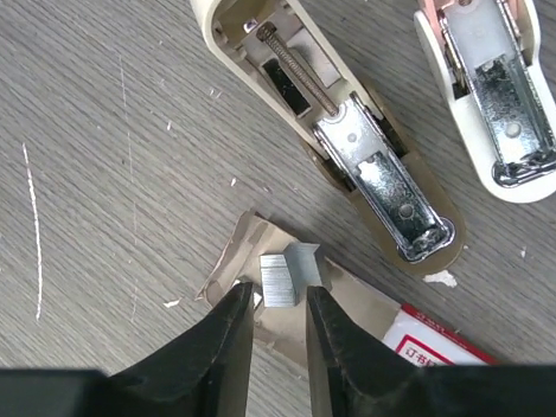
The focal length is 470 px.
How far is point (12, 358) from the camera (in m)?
0.22
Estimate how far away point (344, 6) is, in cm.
15.7
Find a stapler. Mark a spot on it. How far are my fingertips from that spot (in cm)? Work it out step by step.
Where the fingertips would meet: at (278, 295), depth ≈ 14.9 cm
Stapler: at (477, 24), depth ≈ 12.8 cm
Forward = object depth - fingertip depth = 12.8 - 14.9 = -2.1 cm
Right of the fingertips ≈ 5.5 cm
Down from the fingertips ≈ -7.8 cm
Distance = √(forward² + right² + down²) = √((-2.1)² + 5.5² + (-7.8)²) = 9.8 cm
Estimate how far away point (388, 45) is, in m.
0.15
